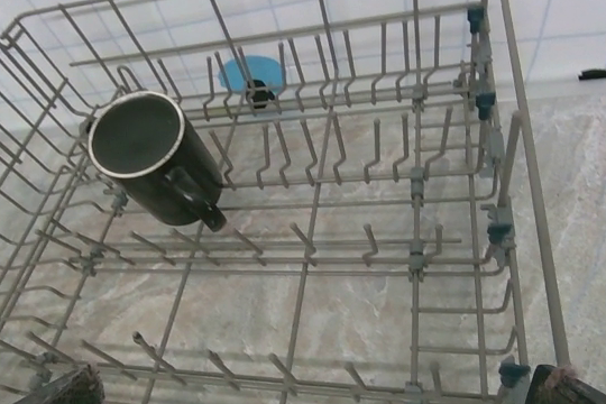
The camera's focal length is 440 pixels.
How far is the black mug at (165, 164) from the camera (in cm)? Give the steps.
Actual span ≈ 7.4 cm
Opposite edges: (136, 200), (194, 130)
Apparent span = √((194 − 136)² + (200 − 130)²) = 91 px
Distance = focal length × actual span ÷ apparent span = 440 × 7.4 ÷ 91 = 35.8 cm
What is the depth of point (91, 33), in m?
0.525
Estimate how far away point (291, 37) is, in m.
0.487
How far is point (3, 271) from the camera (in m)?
0.480
